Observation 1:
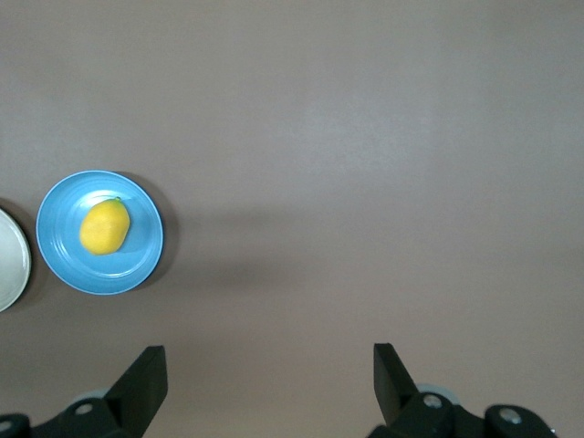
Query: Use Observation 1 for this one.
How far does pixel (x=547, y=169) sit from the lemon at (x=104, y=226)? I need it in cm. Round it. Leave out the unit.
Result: 68
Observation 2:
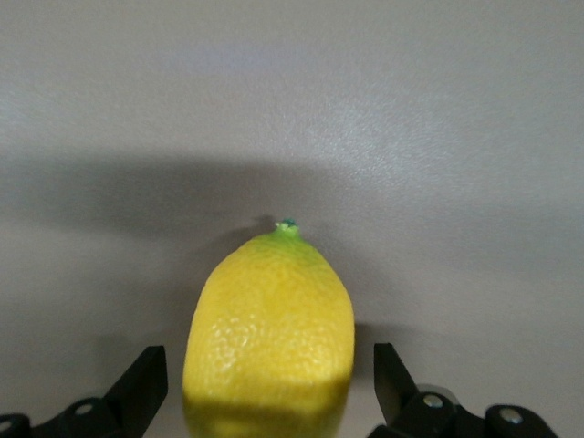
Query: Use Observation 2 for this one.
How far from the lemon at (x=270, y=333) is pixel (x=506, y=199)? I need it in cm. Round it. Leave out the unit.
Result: 12
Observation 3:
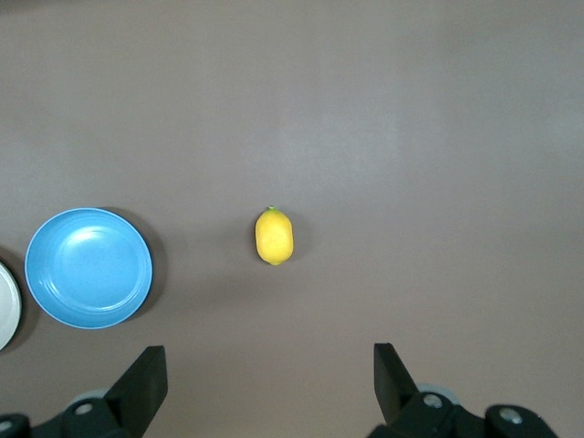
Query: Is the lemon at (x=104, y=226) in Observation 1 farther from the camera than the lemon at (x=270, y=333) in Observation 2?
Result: yep
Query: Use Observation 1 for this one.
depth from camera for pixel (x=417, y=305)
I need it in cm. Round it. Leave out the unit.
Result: 58
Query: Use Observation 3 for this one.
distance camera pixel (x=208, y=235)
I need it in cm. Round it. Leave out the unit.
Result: 59
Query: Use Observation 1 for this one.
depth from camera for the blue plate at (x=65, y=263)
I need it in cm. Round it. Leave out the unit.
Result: 56
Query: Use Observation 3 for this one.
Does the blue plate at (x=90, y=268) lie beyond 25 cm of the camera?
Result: yep
